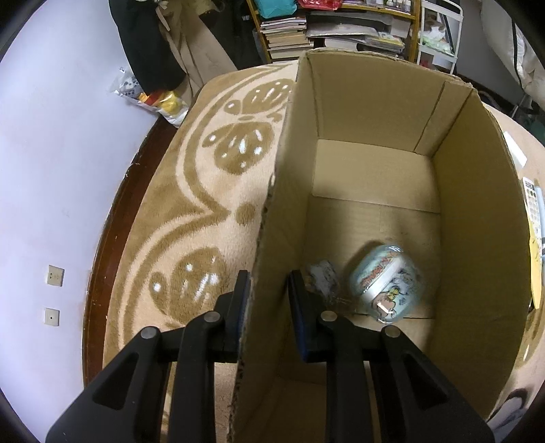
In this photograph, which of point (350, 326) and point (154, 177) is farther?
point (154, 177)

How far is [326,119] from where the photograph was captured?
0.17 metres

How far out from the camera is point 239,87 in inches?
12.39

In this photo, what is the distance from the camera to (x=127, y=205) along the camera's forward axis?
87.3 centimetres

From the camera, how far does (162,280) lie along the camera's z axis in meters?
0.22

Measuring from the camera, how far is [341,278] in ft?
0.51

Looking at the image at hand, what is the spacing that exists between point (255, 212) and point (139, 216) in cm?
18.9

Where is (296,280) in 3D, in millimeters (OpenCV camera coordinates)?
(13, 30, 105)

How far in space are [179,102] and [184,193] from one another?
30.83 inches

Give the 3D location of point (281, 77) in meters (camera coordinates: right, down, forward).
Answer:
(0.018, -0.241, 0.290)

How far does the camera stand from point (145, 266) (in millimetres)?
231

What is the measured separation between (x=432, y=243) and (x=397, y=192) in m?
0.06

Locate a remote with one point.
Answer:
(533, 204)

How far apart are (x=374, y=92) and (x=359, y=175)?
0.08 meters

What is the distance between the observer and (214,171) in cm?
24.9

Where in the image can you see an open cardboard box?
(374, 102)

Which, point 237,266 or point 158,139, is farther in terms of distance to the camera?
point 158,139

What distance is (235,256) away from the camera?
201 millimetres

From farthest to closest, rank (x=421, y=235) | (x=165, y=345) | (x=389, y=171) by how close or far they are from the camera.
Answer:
1. (x=389, y=171)
2. (x=421, y=235)
3. (x=165, y=345)
